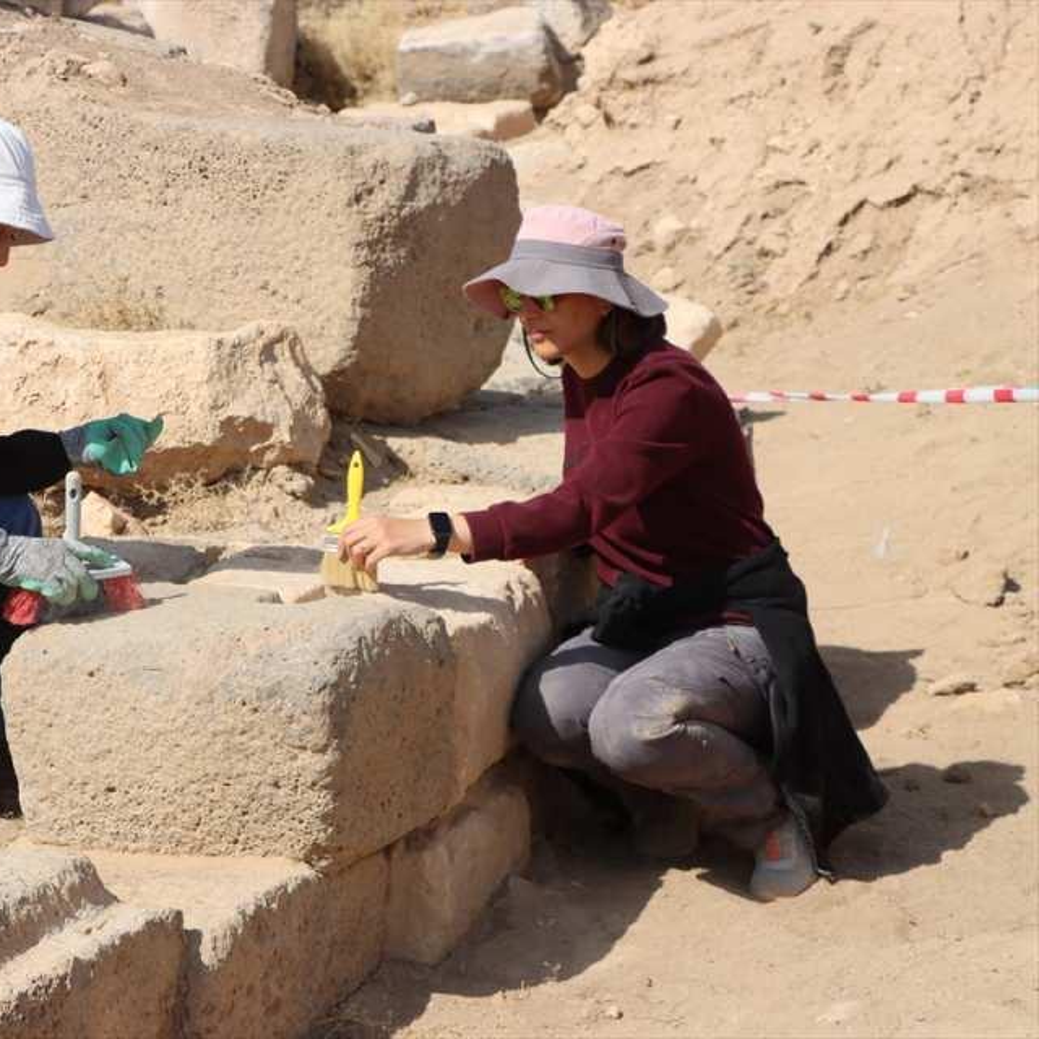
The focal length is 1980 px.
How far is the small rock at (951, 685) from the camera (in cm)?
524.4
